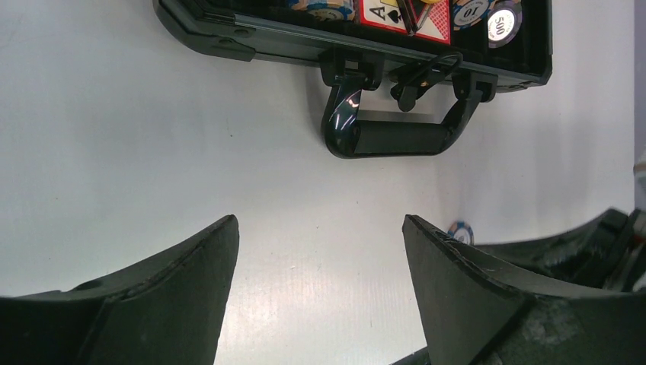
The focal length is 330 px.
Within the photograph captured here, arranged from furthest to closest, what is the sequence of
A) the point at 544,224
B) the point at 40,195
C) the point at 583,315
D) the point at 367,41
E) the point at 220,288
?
the point at 544,224 → the point at 367,41 → the point at 40,195 → the point at 220,288 → the point at 583,315

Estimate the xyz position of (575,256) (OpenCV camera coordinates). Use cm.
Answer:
(15.5, 4.5, 20.0)

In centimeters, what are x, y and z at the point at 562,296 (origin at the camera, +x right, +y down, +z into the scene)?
(3.8, 1.8, 5.2)

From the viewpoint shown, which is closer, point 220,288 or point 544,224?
point 220,288

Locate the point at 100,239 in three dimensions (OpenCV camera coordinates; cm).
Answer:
(-10.9, 2.7, 15.7)

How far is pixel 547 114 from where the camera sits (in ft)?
1.304

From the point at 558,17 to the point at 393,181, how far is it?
1.150ft

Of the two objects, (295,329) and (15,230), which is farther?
(295,329)

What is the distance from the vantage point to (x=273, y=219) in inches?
8.13

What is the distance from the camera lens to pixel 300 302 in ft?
0.715

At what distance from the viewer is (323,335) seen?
228 millimetres

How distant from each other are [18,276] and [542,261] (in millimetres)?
291

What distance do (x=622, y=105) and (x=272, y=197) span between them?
2.083 ft

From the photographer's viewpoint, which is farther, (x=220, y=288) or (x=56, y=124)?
(x=56, y=124)

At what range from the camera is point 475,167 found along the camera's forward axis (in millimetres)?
320

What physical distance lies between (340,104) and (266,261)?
0.107 meters

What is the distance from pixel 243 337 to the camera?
0.645 feet

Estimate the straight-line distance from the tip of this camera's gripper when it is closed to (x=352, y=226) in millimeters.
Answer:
94

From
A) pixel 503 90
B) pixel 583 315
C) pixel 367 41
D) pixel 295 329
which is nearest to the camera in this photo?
pixel 583 315

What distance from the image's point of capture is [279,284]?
8.24 inches

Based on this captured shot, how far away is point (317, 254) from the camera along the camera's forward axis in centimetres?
22.4

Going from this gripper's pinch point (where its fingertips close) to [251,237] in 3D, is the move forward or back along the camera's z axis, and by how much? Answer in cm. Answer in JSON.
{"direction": "forward", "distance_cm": 4.9}

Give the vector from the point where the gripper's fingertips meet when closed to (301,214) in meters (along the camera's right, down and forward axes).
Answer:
(-0.014, 0.002, 0.067)

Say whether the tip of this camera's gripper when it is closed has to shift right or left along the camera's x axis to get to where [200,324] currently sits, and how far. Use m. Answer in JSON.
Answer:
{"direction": "left", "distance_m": 0.038}

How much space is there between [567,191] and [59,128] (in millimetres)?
530

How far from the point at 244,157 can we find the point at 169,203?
0.048 metres

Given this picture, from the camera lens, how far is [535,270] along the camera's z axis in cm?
21.9
